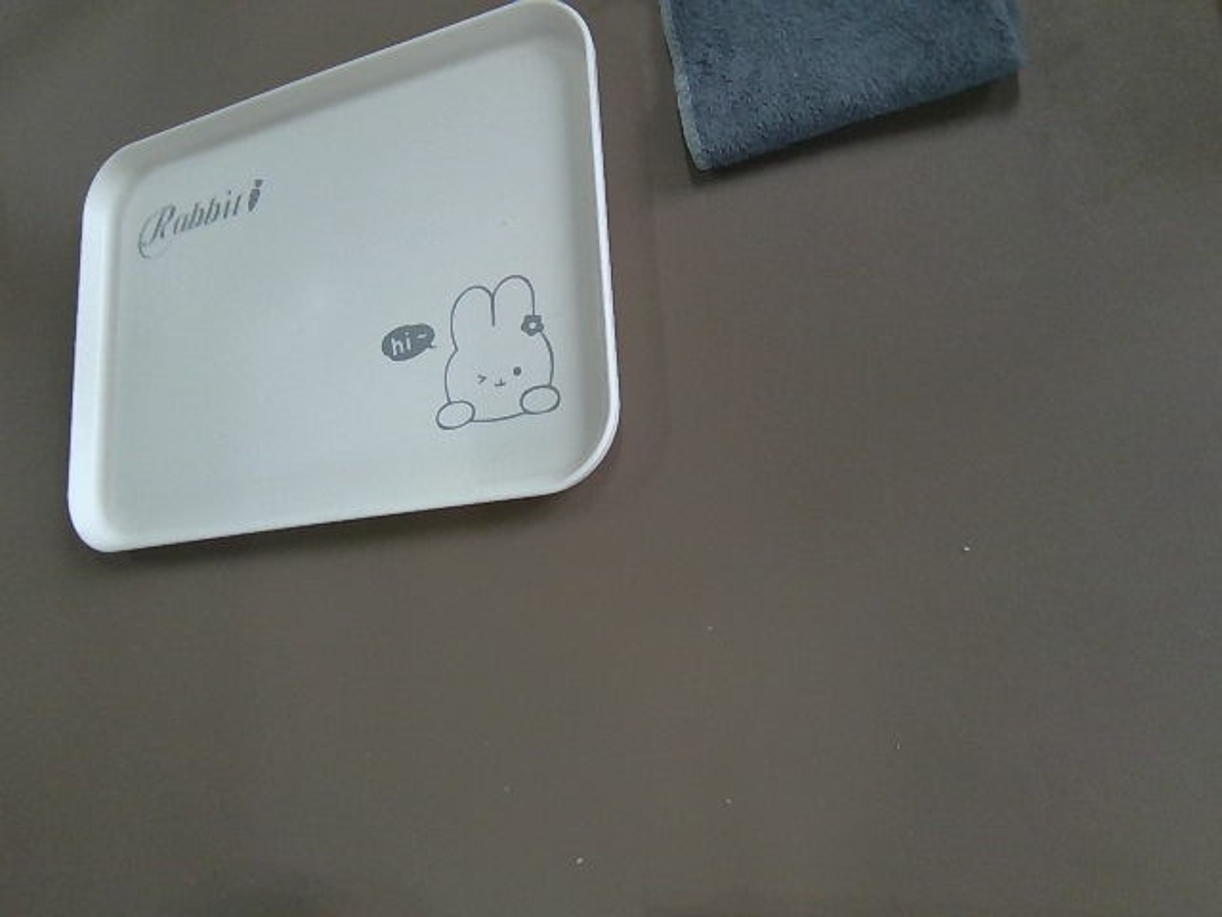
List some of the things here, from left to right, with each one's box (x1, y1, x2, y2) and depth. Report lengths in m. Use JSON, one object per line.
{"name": "white plastic tray", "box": [69, 0, 619, 550], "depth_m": 0.412}
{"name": "blue-gray towel", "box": [661, 0, 1023, 170], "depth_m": 0.342}

